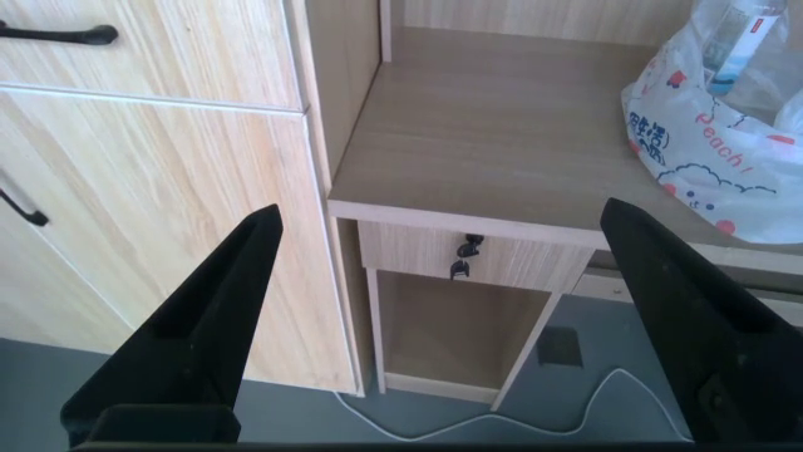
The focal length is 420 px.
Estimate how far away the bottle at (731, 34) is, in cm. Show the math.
Real span ≈ 5.4 cm
Edge pixels: (717, 25), (754, 50)
Apparent span = sqrt((754 - 717)^2 + (50 - 25)^2) = 45 px
Depth = focal length * real span / apparent span = 420 * 5.4 / 45 = 50.4 cm
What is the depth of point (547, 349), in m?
1.112
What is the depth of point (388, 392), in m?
1.044
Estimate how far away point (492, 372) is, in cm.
94.4
